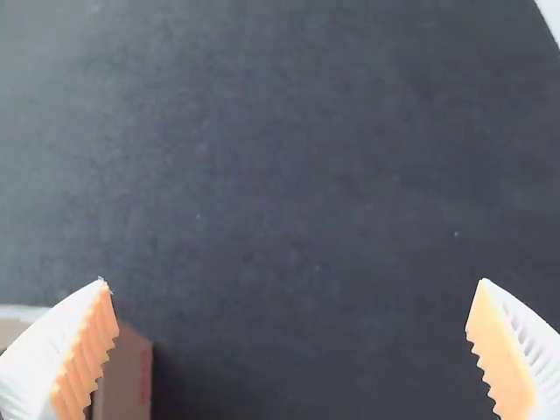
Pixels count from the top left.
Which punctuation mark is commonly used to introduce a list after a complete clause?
A colon
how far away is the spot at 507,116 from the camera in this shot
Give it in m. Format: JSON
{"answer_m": 0.433}
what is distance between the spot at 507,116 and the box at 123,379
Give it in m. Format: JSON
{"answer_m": 0.421}
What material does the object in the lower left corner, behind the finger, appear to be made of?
Apparently cardboard
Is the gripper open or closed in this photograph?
Open
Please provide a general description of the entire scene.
The photograph looks down on a dark, mostly bare surface marked by a few small light specks. Two white and orange fingers with ridged inner faces enter from the lower left and lower right. Part of a brownish box with reddish markings is visible in the lower left corner, and a pale area appears at the upper right.
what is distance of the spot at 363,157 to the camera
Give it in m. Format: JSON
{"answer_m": 0.421}
